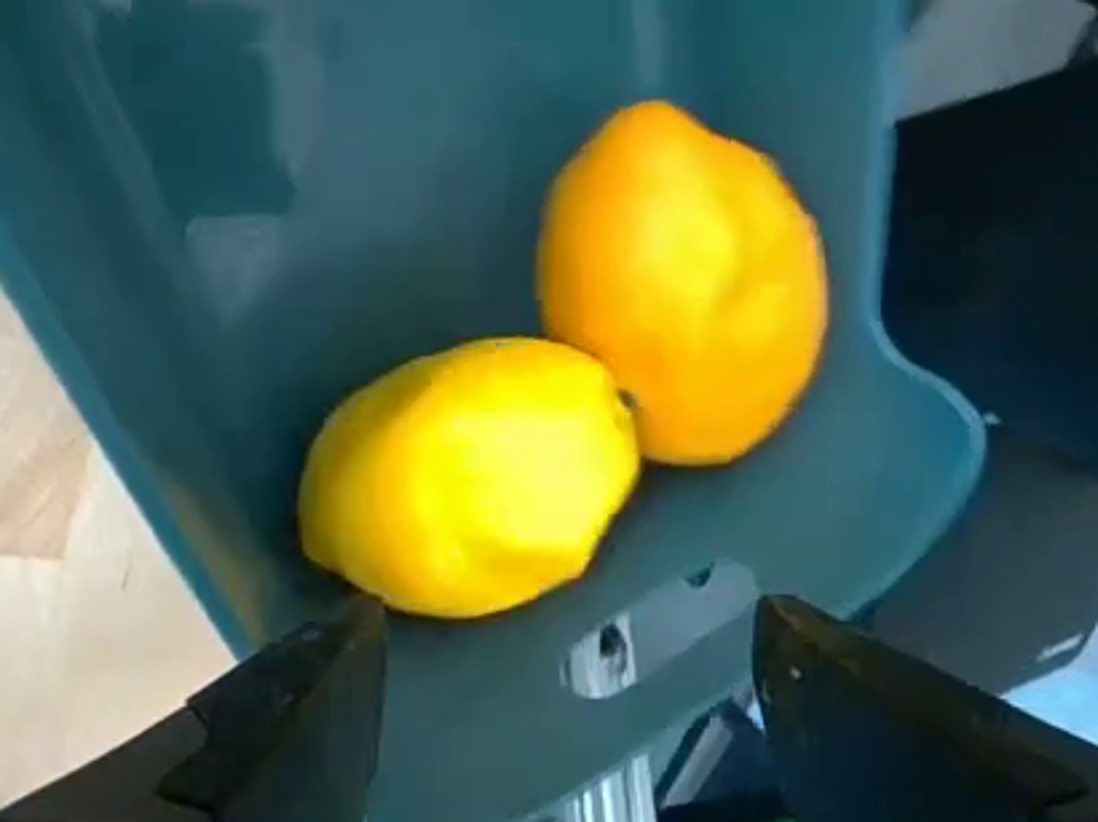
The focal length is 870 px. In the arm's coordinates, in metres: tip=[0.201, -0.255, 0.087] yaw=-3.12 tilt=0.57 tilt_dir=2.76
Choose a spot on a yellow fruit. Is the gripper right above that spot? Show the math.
Yellow fruit: at (475, 453)
Going straight down, the gripper lands at: (402, 457)
Offset right in the image: about 0.011 m
Offset up in the image: about 0.000 m
Image right, in the arm's axes = (cos(yaw), sin(yaw)) = (cos(-3.12), sin(-3.12)) = (-1.000, -0.022)
Image up, in the arm's axes = (-sin(yaw), cos(yaw)) = (0.022, -1.000)
Move = offset right * image right + offset up * image up = 0.011 * (-1.000, -0.022) + 0.000 * (0.022, -1.000) = (-0.011, 0.000) m
Target = tip + move = (0.201, -0.255) + (-0.011, 0.000) = (0.190, -0.255) m
Length of the move = sqrt((-0.011)^2 + 0.000^2) = 0.011 m
Lined up (within 0.02 m)? 0.011 < 0.02, so yes
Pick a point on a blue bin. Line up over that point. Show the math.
Blue bin: at (247, 172)
Going straight down, the gripper lands at: (402, 457)
Offset right in the image: about -0.008 m
Offset up in the image: about 0.040 m
Image right, in the arm's axes = (cos(yaw), sin(yaw)) = (cos(-3.12), sin(-3.12)) = (-1.000, -0.022)
Image up, in the arm's axes = (-sin(yaw), cos(yaw)) = (0.022, -1.000)
Move = offset right * image right + offset up * image up = -0.008 * (-1.000, -0.022) + 0.040 * (0.022, -1.000) = (0.009, -0.040) m
Target = tip + move = (0.201, -0.255) + (0.009, -0.040) = (0.210, -0.295) m
Length of the move = sqrt(0.009^2 + (-0.040)^2) = 0.041 m
Lined up before the move (within 0.02 m)? 0.041 >= 0.02, so no
